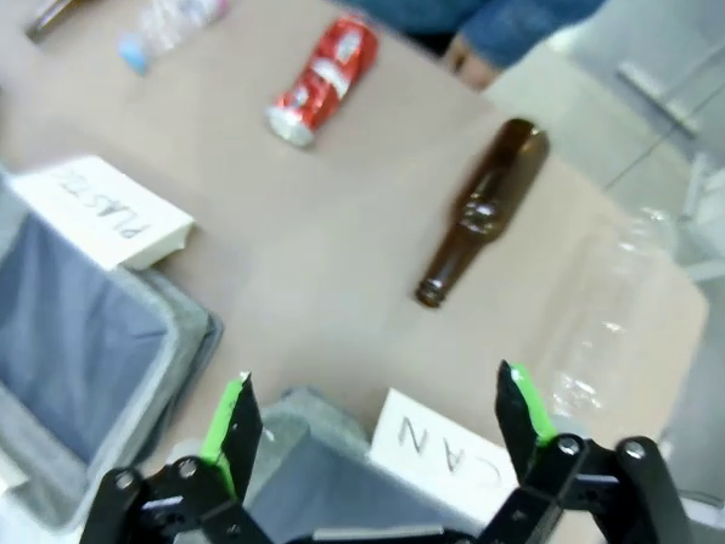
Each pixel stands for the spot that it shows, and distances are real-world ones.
point <692, 259> ↔ point <704, 170> distance: 43 cm.
closer: point <679, 115> or point <264, 195>: Point <264, 195>.
deeper of point <299, 149> and point <692, 259>: Point <692, 259>.
camera range to point <169, 531>: 9 cm.
point <169, 531> distance from point <299, 149>: 36 cm.
distance between point <264, 195> and point <372, 56>: 17 cm.
point <372, 56> camera depth: 40 cm.
distance from camera to point <704, 170>: 150 cm.
